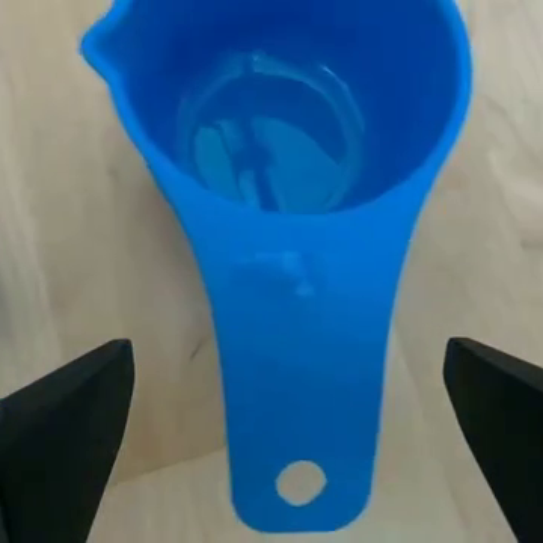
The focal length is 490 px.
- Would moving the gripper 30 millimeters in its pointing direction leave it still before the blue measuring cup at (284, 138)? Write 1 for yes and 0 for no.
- 1
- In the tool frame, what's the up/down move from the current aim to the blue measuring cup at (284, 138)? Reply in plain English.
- Jog 42 millimeters up.
